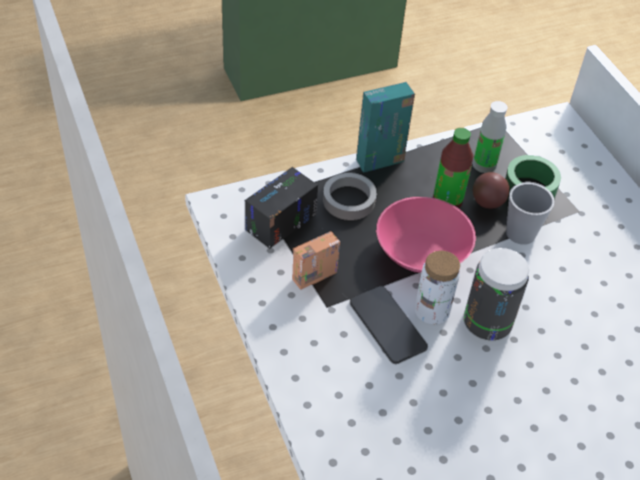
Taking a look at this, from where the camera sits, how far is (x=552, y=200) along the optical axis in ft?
5.546

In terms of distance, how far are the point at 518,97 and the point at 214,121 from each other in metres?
1.093

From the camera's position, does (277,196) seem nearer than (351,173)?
Yes

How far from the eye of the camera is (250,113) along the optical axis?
3.333m

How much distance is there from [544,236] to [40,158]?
192.6cm

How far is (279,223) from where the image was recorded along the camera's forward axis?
1.677m

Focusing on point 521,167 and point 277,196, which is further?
point 521,167

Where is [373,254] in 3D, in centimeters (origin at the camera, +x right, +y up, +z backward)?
(9.5, -2.6, -170.9)

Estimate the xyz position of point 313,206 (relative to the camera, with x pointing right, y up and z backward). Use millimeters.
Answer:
(-12, 60, -1738)

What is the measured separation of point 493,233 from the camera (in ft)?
5.765

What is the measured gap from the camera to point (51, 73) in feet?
4.602

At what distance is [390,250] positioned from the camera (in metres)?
1.695

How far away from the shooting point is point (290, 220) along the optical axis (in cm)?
170.2

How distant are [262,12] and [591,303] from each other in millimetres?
1808

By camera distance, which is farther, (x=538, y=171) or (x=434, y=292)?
(x=538, y=171)

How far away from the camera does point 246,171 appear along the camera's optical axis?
3.146 meters

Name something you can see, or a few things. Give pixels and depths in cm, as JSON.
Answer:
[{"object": "bowl", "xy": [424, 231], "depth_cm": 174.5}]

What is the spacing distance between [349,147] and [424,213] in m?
1.523
